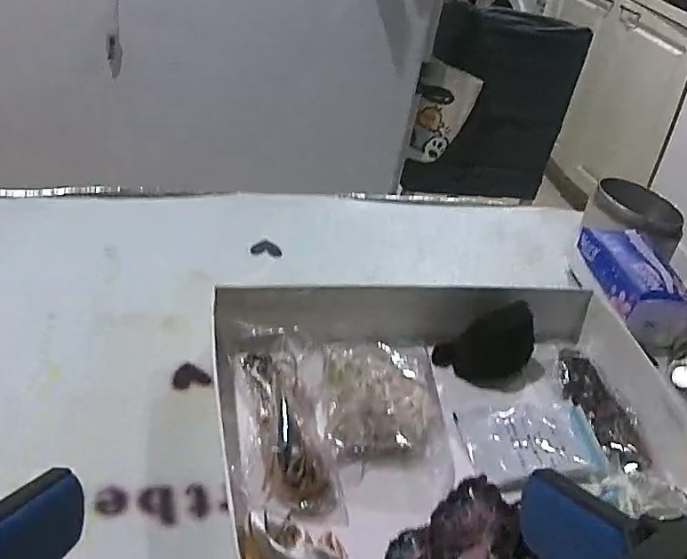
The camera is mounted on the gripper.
**If you measured straight from pixel (x=91, y=337) to pixel (x=511, y=80) with a ruler, what would you get?**
Approximately 46 in.

**hey which is further back, pixel (x=199, y=211) or pixel (x=130, y=407)**
Pixel (x=199, y=211).

**Pixel (x=664, y=270) and pixel (x=162, y=100): distance?**
Straight line: 37 in.

**please estimate depth for pixel (x=511, y=80)**
That's 54 in.

**Going by depth from the camera, is pixel (x=371, y=400) the nearer one relative to pixel (x=664, y=270)?**
yes

**Measure how far pixel (x=371, y=400) and pixel (x=130, y=407) are from each other.**
I get 6 in.

**hey which is further back, pixel (x=162, y=100) or pixel (x=91, y=337)**
Pixel (x=162, y=100) is further.

